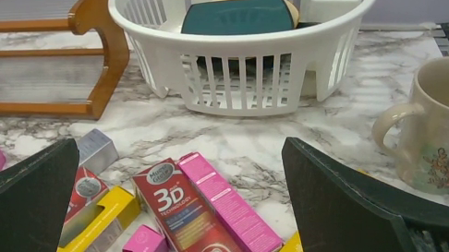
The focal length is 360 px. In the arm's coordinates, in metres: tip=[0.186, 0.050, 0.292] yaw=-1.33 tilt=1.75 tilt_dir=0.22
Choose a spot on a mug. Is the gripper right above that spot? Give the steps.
Mug: at (442, 145)
Where the gripper would land: below the picture
Gap right in the picture ≈ 0.235 m
Gap up in the picture ≈ 0.146 m
Picture right, in the arm's axes = (cos(yaw), sin(yaw)) = (cos(-1.33), sin(-1.33)) = (0.238, -0.971)
Picture up, in the arm's axes = (-sin(yaw), cos(yaw)) = (0.971, 0.238)
Move = gap right × picture right + gap up × picture up = 0.235 × (0.238, -0.971) + 0.146 × (0.971, 0.238) = (0.198, -0.193) m
Goal = tip + move = (0.186, 0.050) + (0.198, -0.193) = (0.384, -0.143) m
Distance to move = √(0.198² + (-0.193)²) = 0.277 m
Lined up (within 0.02 m)? 0.277 ≥ 0.02, so no
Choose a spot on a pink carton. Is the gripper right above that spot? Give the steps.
Pink carton: at (247, 226)
Where the gripper would land: below the picture
Gap right in the picture ≈ 0.031 m
Gap up in the picture ≈ 0.107 m
Picture right, in the arm's axes = (cos(yaw), sin(yaw)) = (cos(-1.33), sin(-1.33)) = (0.238, -0.971)
Picture up, in the arm's axes = (-sin(yaw), cos(yaw)) = (0.971, 0.238)
Move = gap right × picture right + gap up × picture up = 0.031 × (0.238, -0.971) + 0.107 × (0.971, 0.238) = (0.111, -0.005) m
Goal = tip + move = (0.186, 0.050) + (0.111, -0.005) = (0.297, 0.045) m
Distance to move = √(0.111² + (-0.005)²) = 0.111 m
Lined up (within 0.02 m)? 0.111 ≥ 0.02, so no
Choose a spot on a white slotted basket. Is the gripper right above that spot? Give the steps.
White slotted basket: at (242, 76)
Where the gripper would land: below the picture
Gap right in the picture ≈ 0.049 m
Gap up in the picture ≈ 0.284 m
Picture right, in the arm's axes = (cos(yaw), sin(yaw)) = (cos(-1.33), sin(-1.33)) = (0.238, -0.971)
Picture up, in the arm's axes = (-sin(yaw), cos(yaw)) = (0.971, 0.238)
Move = gap right × picture right + gap up × picture up = 0.049 × (0.238, -0.971) + 0.284 × (0.971, 0.238) = (0.287, 0.020) m
Goal = tip + move = (0.186, 0.050) + (0.287, 0.020) = (0.473, 0.070) m
Distance to move = √(0.287² + 0.020²) = 0.288 m
Lined up (within 0.02 m)? 0.288 ≥ 0.02, so no
